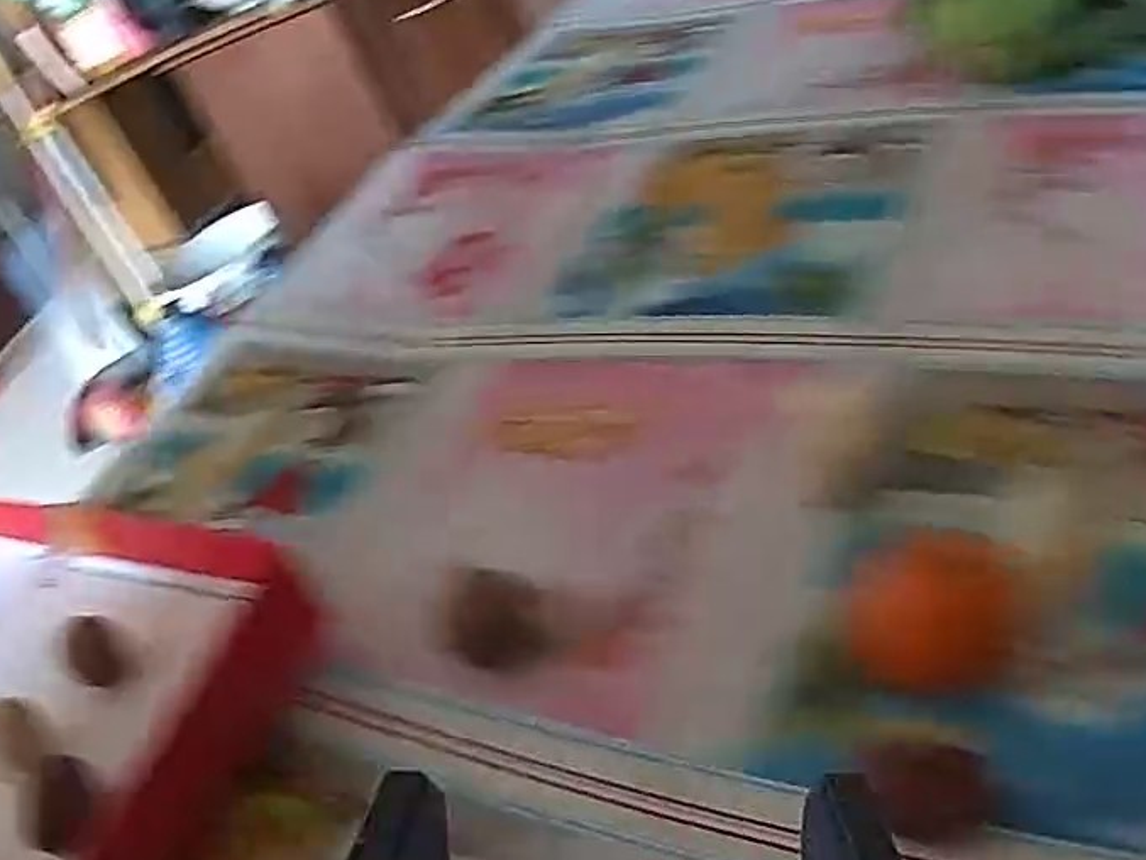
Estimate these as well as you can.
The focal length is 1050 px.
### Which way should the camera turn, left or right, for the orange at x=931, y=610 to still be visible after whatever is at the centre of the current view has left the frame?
Right

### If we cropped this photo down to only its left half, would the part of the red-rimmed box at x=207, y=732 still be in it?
Yes

